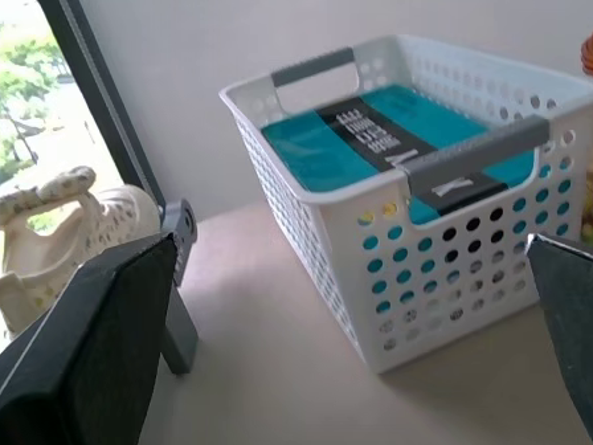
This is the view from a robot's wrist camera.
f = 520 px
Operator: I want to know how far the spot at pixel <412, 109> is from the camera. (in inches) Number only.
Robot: 15.9
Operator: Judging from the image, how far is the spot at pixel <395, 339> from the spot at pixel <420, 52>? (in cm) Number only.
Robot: 24.1
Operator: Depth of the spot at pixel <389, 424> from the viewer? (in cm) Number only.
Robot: 28.5
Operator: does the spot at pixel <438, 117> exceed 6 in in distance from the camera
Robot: Yes
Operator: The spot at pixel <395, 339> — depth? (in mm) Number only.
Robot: 290
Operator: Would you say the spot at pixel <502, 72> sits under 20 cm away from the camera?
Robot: No
